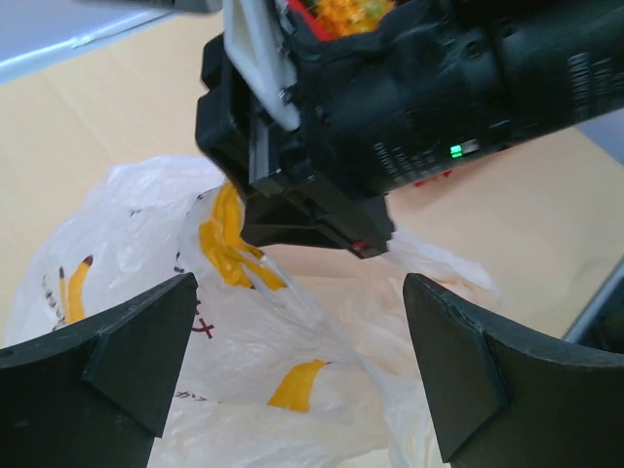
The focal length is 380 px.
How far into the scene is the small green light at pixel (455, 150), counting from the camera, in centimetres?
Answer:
About 12.3 centimetres
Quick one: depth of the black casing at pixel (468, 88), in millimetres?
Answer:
About 109 millimetres
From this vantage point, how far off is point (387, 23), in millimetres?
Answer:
About 119 millimetres
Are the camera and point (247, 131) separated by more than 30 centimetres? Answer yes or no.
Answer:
No
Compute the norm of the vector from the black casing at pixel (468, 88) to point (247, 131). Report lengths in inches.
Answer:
About 2.6 inches
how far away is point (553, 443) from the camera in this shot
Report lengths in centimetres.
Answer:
About 6.3 centimetres
